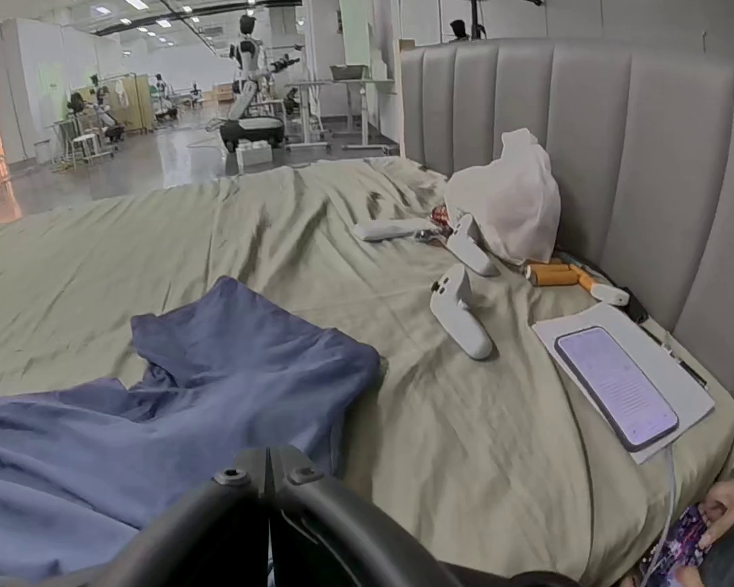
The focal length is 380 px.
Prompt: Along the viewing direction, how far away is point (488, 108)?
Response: About 28.2 in

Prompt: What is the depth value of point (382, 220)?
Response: About 26.5 in

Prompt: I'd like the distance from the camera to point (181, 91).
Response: About 219.4 in

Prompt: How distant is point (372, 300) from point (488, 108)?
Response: About 20.2 in

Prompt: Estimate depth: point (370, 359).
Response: About 14.7 in

